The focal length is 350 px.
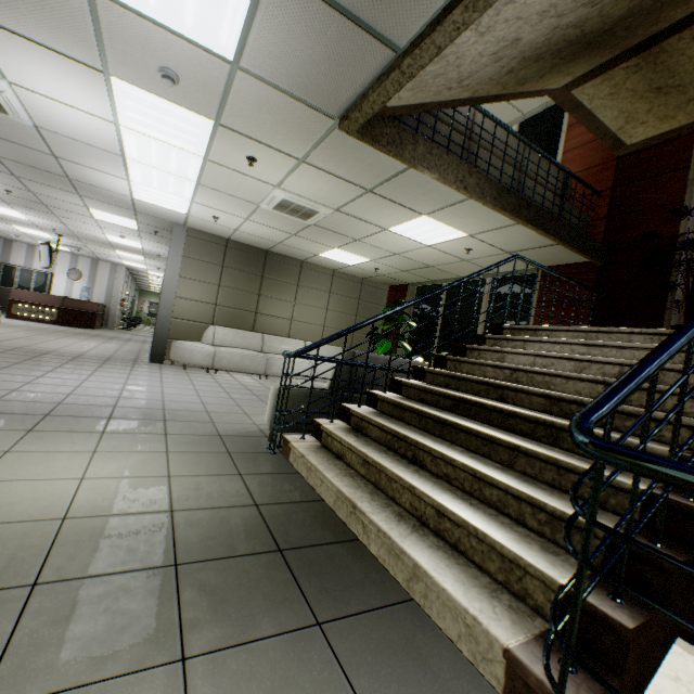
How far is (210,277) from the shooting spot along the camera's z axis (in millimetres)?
8516

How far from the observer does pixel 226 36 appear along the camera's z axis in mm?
2637

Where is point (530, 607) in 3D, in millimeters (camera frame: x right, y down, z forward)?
(768, 1090, 1450)

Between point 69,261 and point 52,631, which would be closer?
point 52,631

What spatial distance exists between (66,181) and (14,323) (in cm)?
828

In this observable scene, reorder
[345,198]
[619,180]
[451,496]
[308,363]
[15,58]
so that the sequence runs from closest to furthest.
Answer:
[451,496], [15,58], [345,198], [619,180], [308,363]

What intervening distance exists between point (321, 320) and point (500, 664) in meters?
9.08

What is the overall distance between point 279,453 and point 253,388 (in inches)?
148

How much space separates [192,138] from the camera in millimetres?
4191

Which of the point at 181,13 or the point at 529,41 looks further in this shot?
the point at 529,41

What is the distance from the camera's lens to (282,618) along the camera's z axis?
139 centimetres

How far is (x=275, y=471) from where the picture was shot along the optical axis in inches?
114

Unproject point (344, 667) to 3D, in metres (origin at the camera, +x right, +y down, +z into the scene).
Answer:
(-0.01, 1.13, 1.23)

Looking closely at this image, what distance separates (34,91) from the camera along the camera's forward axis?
3.82 meters

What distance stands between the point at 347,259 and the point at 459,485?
7170 mm

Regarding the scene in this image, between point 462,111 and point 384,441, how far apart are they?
432cm

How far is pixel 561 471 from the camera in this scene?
6.50 feet

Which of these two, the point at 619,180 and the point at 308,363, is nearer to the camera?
the point at 619,180

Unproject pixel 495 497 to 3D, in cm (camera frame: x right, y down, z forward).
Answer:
(85, 86, 199)

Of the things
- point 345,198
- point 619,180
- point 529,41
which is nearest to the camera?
point 529,41

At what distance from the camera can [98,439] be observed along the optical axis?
291 cm

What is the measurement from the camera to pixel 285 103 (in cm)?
328

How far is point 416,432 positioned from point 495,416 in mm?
623
